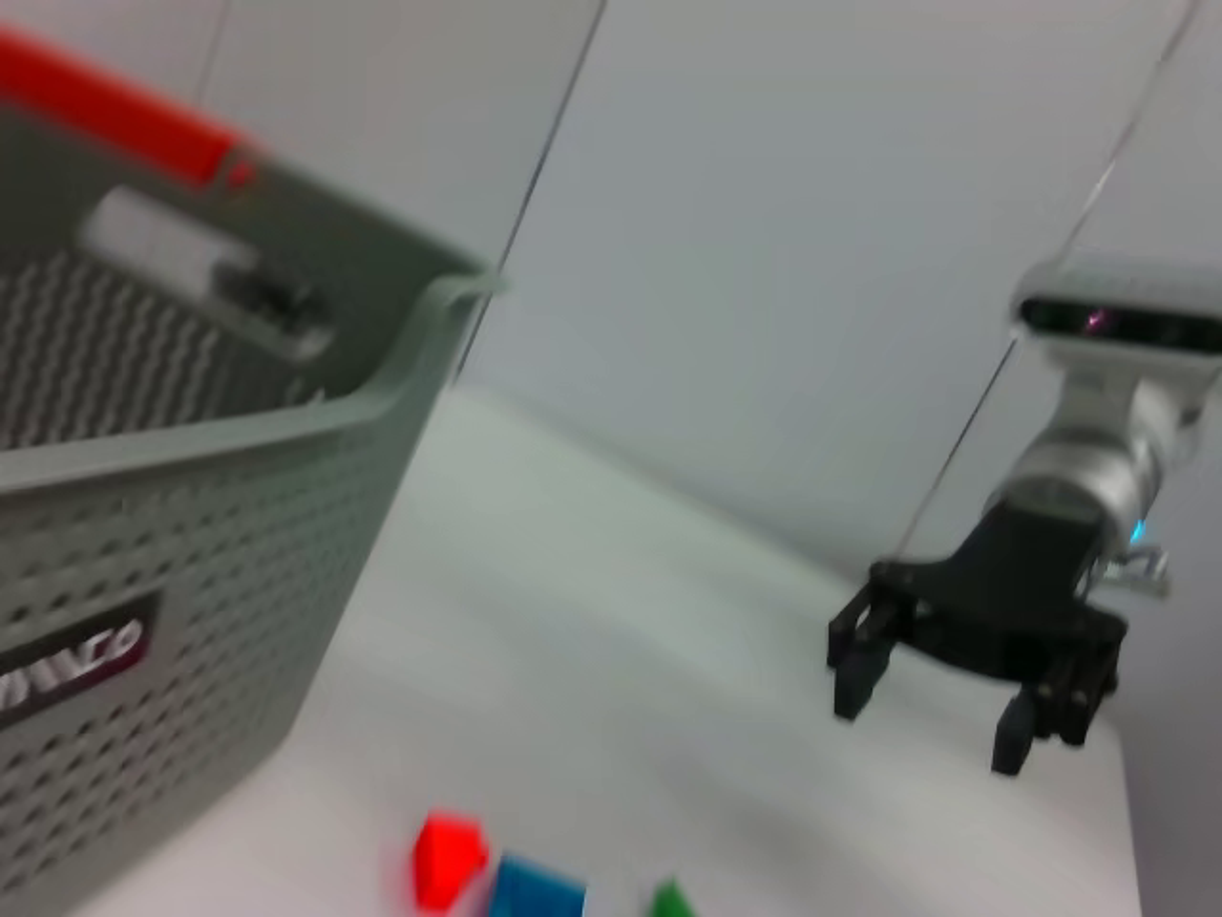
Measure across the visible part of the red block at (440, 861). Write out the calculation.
True size ≈ 2.4 cm
Edge pixels: (413, 858), (482, 868)
Apparent size = √((482 − 413)² + (868 − 858)²) = 70 px
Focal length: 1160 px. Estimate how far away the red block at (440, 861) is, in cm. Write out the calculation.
Distance from the camera = focal length × true size ÷ apparent size = 1160 × 2.4 ÷ 70 = 39.8 cm
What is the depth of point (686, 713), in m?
0.584
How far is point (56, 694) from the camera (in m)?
0.251
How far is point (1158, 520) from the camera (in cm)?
84.8
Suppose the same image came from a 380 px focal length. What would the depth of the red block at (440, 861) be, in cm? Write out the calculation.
Distance from the camera = focal length × true size ÷ apparent size = 380 × 2.4 ÷ 70 = 13.0 cm
